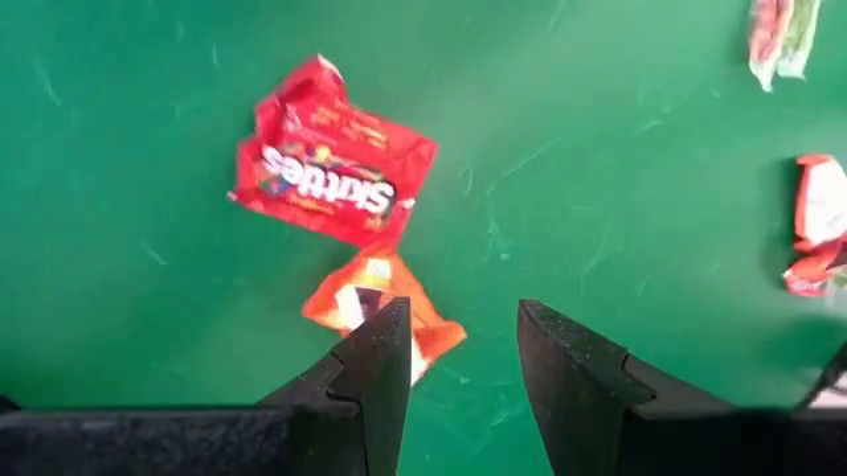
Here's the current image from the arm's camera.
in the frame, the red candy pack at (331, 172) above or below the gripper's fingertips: above
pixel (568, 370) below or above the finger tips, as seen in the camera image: below
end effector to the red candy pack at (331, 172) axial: 8.8 cm
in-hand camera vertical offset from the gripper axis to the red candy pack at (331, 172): 2.0 cm up
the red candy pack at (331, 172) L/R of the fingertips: left
